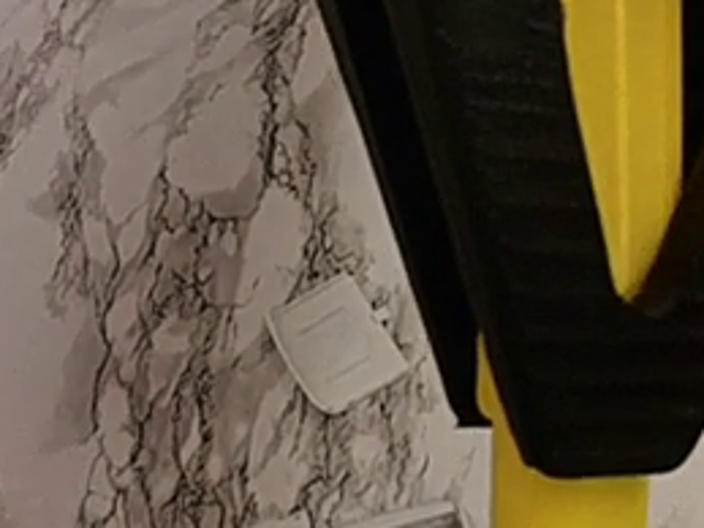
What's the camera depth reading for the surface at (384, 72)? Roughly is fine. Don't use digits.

Nine centimetres

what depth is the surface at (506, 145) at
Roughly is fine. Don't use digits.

Seven centimetres

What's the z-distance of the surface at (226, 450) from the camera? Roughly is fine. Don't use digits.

Thirty-one centimetres

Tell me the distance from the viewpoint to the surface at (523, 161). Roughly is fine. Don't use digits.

Seven centimetres

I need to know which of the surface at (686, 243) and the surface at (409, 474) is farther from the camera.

The surface at (409, 474)

